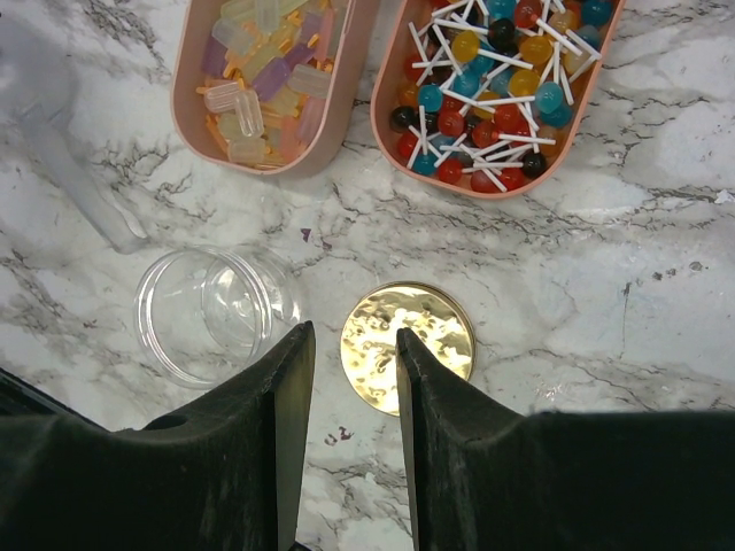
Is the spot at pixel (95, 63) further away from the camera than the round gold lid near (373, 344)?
Yes
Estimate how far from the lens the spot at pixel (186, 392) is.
About 0.335 metres
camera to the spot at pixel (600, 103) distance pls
About 0.244 metres
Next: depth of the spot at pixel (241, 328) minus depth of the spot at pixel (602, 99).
About 0.074 metres
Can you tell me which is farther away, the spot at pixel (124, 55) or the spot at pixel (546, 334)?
The spot at pixel (124, 55)
